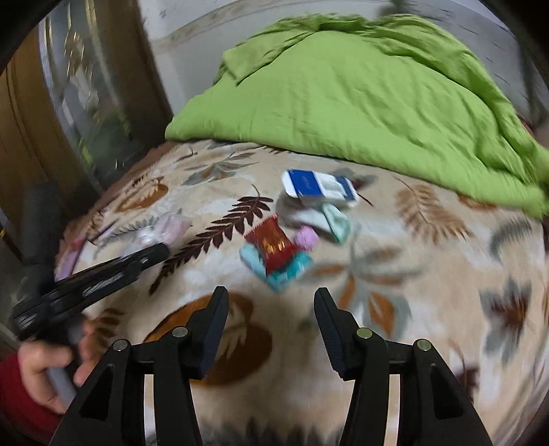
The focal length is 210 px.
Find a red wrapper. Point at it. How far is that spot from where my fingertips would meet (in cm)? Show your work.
Where the fingertips would meet: at (272, 295), depth ≈ 12.9 cm
Red wrapper: at (269, 239), depth ≈ 22.9 cm
Ahead = object depth − fingertip depth = 22.9 − 12.9 = 10.0 cm
Right of the fingertips ≈ -0.2 cm
Down from the fingertips ≈ -3.4 cm
Total distance = √(ahead² + right² + down²) = √(10.0² + (-0.2)² + (-3.4)²) = 10.6 cm
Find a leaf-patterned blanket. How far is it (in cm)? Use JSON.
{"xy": [443, 267], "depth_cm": 19.4}
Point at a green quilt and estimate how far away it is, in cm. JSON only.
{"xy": [389, 92], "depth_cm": 34.1}
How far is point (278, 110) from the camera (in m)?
0.432
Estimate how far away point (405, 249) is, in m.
0.235
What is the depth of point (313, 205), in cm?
24.7
